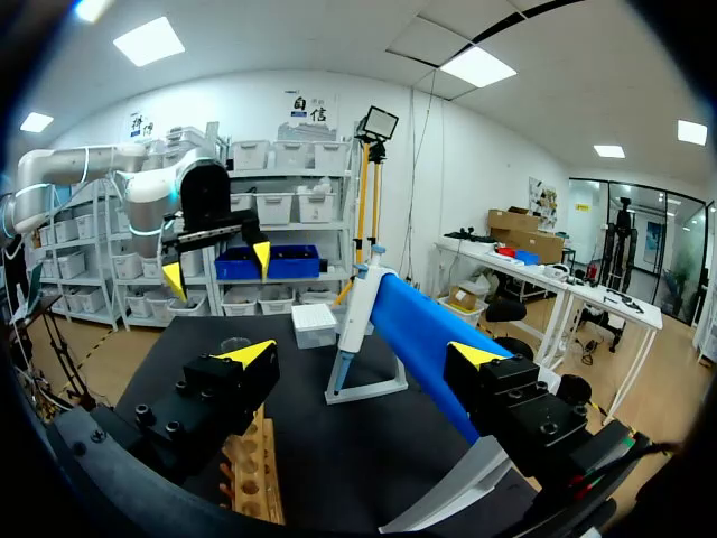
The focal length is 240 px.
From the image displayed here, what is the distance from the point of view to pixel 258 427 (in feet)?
0.748

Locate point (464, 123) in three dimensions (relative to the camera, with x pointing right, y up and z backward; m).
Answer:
(1.361, 1.865, -2.584)

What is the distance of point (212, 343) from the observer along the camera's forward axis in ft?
1.700

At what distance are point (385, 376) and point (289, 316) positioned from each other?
15.23 inches

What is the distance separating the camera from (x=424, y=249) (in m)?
2.787

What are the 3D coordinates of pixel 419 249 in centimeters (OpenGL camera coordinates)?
(66.8, 15.3, -276.4)

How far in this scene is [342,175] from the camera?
1746mm

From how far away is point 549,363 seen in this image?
1264 mm

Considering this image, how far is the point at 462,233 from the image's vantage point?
2271 millimetres

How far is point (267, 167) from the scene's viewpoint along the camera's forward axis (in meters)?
1.747

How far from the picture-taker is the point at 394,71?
6.240 feet

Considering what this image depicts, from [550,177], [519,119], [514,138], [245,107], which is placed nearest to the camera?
[245,107]

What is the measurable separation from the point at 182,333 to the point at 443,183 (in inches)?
113.30

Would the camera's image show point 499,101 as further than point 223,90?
Yes

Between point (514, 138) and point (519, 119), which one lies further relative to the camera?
point (514, 138)

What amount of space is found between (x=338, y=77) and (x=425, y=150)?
1.317 metres

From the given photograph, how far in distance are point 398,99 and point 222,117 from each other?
1945 millimetres

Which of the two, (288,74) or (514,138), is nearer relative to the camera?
(288,74)

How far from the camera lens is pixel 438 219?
9.072 feet

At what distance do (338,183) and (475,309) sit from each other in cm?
178.4

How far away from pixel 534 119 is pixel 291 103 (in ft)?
10.672

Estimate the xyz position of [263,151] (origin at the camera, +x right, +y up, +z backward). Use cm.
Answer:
(-74.7, 82.7, -152.3)

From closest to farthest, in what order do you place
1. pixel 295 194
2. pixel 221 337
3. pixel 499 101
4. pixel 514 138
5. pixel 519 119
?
1. pixel 221 337
2. pixel 295 194
3. pixel 499 101
4. pixel 519 119
5. pixel 514 138
